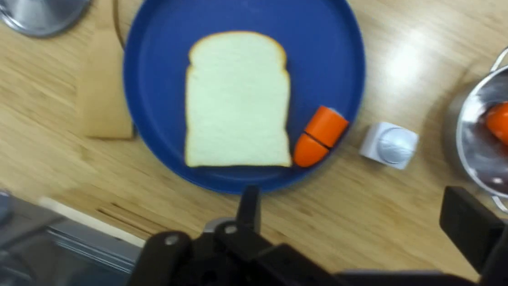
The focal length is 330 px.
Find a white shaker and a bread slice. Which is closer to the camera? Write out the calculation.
White shaker: pixel (392, 145), depth ≈ 28.9 cm
Bread slice: pixel (238, 100), depth ≈ 33.4 cm
Comparison: 28.9 < 33.4
Closer to the camera: white shaker
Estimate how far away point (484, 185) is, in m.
0.294
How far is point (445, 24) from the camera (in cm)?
33.3
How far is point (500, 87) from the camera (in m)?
0.332
